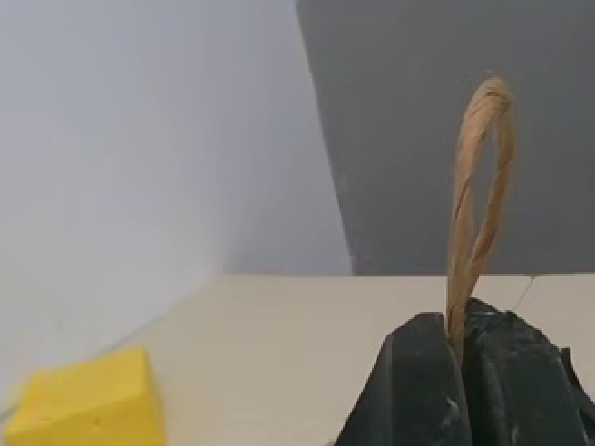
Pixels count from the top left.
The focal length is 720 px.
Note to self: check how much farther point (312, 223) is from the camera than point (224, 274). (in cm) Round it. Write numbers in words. Fifteen centimetres.
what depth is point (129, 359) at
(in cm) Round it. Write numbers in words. Fifty-eight centimetres.
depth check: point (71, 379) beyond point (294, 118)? No.
